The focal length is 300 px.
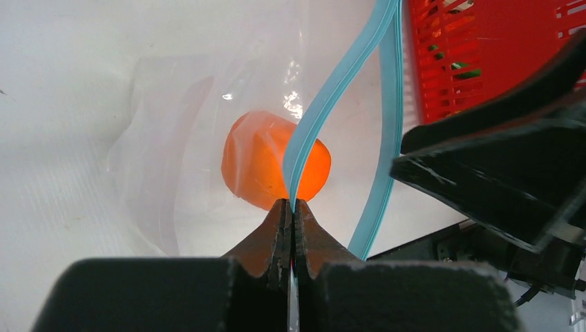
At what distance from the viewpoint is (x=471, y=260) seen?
482 mm

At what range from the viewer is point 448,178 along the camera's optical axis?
16.5cm

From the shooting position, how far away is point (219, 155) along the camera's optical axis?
1.129 ft

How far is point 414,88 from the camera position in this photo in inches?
17.22

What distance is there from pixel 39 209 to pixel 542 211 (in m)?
0.39

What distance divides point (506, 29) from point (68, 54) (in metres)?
0.45

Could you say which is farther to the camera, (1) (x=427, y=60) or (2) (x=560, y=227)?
(1) (x=427, y=60)

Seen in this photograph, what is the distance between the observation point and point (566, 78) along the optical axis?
16.3 centimetres

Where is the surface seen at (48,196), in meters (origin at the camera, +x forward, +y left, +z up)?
(0.287, 0.238, -0.025)

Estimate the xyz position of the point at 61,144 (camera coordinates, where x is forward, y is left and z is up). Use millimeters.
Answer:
(290, 228, 24)

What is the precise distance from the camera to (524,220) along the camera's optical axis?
14.5 cm

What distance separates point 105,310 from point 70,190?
33.1 centimetres

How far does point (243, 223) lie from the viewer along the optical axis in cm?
35.6

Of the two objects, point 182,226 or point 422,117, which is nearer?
point 182,226

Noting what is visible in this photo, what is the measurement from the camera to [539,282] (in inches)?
15.75

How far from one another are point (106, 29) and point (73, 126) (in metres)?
0.10

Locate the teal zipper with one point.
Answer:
[325, 96]

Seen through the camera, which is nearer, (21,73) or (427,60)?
(21,73)
